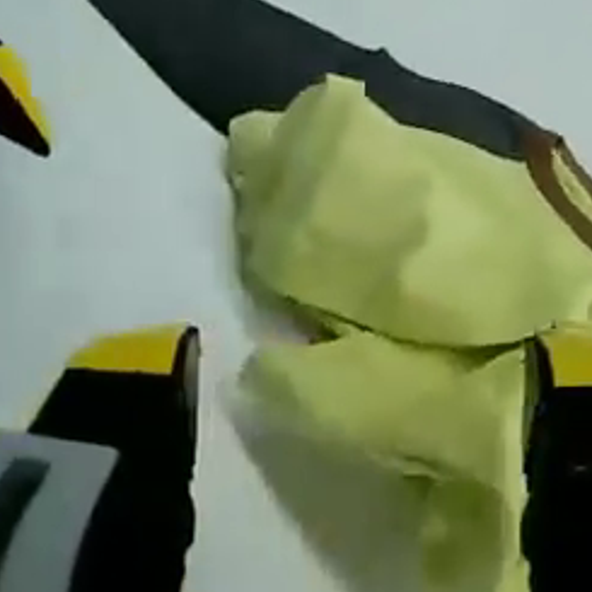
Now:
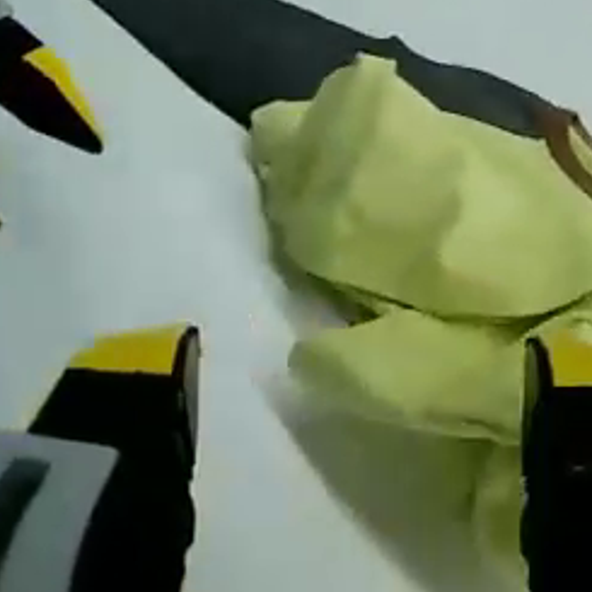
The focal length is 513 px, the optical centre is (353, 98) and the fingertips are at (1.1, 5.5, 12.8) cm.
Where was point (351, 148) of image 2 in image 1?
[314, 166]
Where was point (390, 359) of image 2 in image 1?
[342, 381]
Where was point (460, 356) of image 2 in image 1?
[418, 381]
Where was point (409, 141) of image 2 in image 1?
[371, 162]
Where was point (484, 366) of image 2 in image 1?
[444, 391]
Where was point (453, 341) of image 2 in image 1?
[410, 366]
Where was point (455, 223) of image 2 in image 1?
[419, 246]
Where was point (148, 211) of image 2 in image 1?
[118, 217]
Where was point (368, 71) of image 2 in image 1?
[336, 90]
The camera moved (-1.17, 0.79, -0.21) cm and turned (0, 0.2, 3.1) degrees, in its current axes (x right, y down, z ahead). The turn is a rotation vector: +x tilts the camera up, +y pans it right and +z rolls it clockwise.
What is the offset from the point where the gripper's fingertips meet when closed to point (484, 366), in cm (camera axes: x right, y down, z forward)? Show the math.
Match in image 1: (444, 391)
Lens distortion: too large to triangulate
Depth by eye ≈ 15.7 cm
Right of the camera ≈ 4.6 cm
Down from the camera ≈ 9.3 cm
Offset = (right, down, depth) - fingertips = (4.6, 9.3, 15.7) - (1.1, 5.5, 12.8) = (3.5, 3.8, 2.9) cm
Would the fingertips close on that exact spot? no
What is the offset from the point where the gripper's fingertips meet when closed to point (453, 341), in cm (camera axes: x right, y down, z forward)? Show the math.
Match in image 1: (410, 366)
Lens distortion: too large to triangulate
Depth by eye ≈ 17.4 cm
Right of the camera ≈ 3.7 cm
Down from the camera ≈ 9.1 cm
Offset = (right, down, depth) - fingertips = (3.7, 9.1, 17.4) - (1.1, 5.5, 12.8) = (2.6, 3.6, 4.6) cm
Would the fingertips close on that exact spot? no
